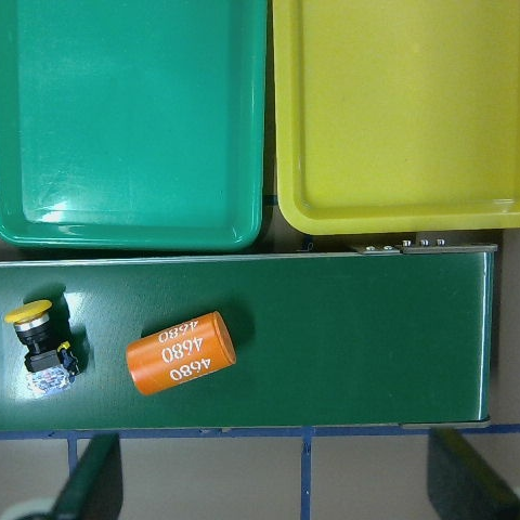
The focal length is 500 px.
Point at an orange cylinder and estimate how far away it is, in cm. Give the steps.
Position in the image: (192, 349)
Opposite edges: (130, 371), (228, 336)
Apparent size = √((228 - 130)² + (371 - 336)²) = 104 px
Physical size ≈ 8.5 cm
Distance = focal length · physical size / apparent size = 500 · 8.5 / 104 = 40.9 cm
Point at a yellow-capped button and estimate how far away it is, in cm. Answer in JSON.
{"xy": [33, 309], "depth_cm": 41.8}
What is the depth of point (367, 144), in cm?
47.5
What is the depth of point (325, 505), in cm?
53.1
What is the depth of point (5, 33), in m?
0.456
